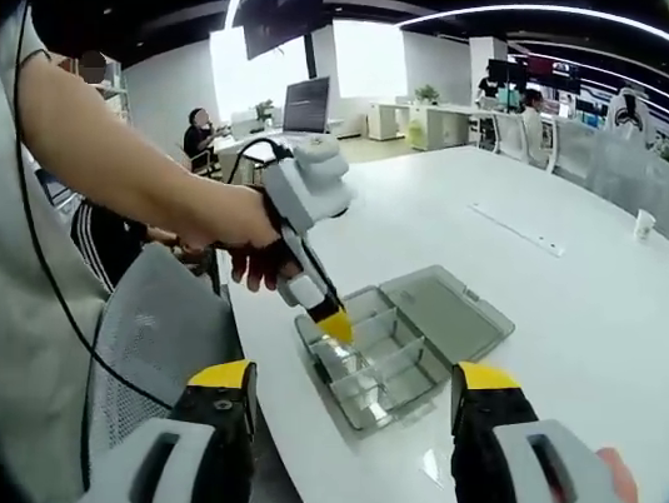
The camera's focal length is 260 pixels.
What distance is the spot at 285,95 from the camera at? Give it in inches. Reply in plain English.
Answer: The camera is 41.3 inches from the spot at 285,95.
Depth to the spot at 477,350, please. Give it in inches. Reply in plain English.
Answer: 10.3 inches from the camera.
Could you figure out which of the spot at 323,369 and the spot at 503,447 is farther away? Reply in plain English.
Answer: The spot at 323,369 lies farther out.
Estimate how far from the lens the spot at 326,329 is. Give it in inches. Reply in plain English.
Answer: Roughly 9.8 inches.
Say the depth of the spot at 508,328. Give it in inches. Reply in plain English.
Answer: 10.7 inches.
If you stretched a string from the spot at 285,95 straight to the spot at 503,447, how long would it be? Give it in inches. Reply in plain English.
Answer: approx 51.0 inches
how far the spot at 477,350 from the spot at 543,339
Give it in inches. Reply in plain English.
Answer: Somewhere around 4.6 inches.
